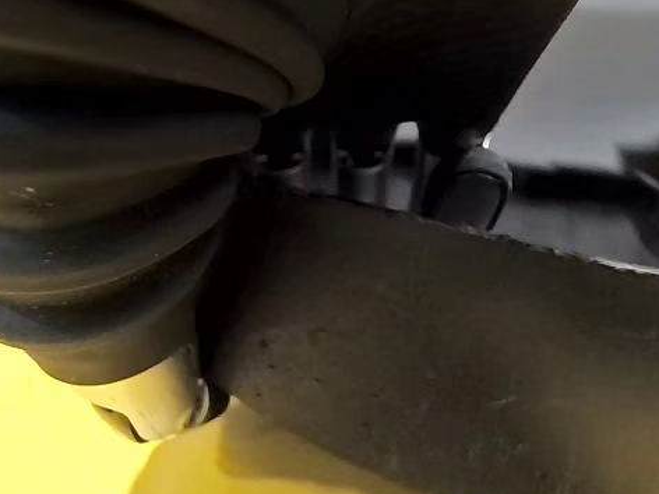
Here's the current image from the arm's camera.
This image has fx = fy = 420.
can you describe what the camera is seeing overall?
it's a close-up view mostly filled by dark parts, with a ribbed, bellows-like piece on the left and a wide flat panel stretching to the right. there's a bright yellow surface along the bottom left, and a blurry grey background with dark shapes at the upper right.
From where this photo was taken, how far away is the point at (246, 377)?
The point at (246, 377) is at a depth of 9.2 centimeters.
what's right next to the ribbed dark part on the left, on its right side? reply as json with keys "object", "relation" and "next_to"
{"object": "wide flat dark panel", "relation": "to the right of", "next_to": "ribbed dark part"}
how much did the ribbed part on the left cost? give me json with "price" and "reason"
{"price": null, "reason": "can't tell, a photo doesn't show what it cost"}
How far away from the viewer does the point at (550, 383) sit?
In camera coordinates, the point at (550, 383) has a depth of 8.5 centimeters.
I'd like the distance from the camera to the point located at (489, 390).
The depth at the point located at (489, 390) is 8.7 centimeters.
